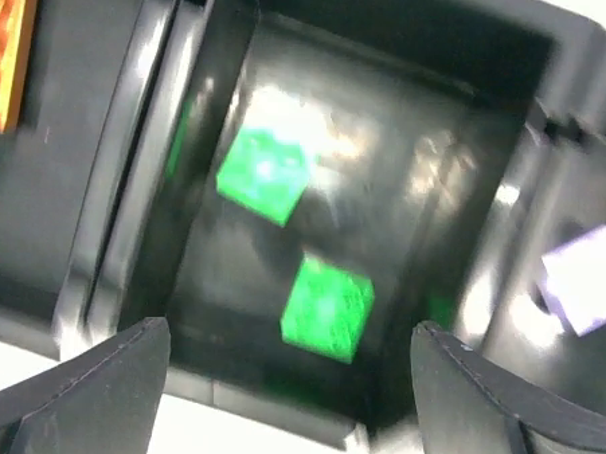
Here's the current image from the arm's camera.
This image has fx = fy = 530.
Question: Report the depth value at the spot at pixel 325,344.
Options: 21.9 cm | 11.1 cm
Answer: 21.9 cm

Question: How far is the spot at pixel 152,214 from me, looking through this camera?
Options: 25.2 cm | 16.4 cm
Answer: 16.4 cm

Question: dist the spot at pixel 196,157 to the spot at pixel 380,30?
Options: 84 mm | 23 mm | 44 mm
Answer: 84 mm

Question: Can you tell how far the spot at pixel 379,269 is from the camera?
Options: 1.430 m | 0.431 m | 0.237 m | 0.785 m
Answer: 0.237 m

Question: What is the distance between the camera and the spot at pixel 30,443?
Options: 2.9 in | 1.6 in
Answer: 2.9 in

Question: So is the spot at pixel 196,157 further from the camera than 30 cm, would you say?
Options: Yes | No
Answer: No

